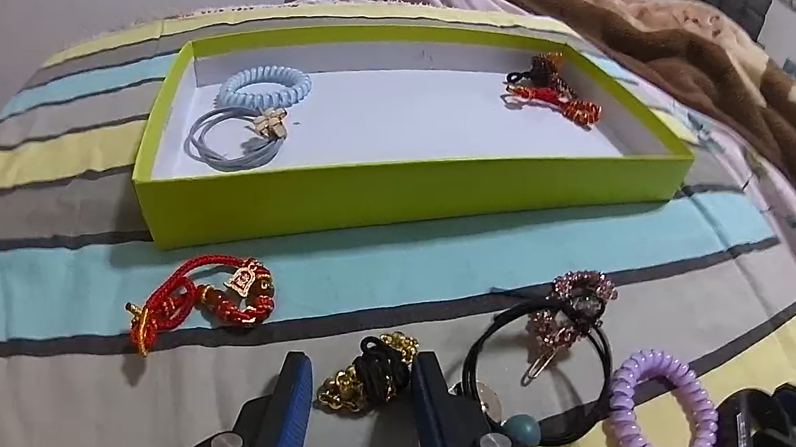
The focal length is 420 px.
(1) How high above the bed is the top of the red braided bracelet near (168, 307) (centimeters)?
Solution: 1.5 centimeters
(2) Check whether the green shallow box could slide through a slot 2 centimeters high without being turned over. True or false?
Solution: false
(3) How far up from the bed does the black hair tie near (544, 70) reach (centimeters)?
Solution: 2.5 centimeters
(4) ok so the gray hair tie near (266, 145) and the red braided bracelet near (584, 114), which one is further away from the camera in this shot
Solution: the red braided bracelet
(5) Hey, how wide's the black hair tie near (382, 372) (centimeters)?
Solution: 1.5 centimeters
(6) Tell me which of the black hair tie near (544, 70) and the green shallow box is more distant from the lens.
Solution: the black hair tie
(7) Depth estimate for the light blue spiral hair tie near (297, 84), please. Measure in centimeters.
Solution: 22.5 centimeters
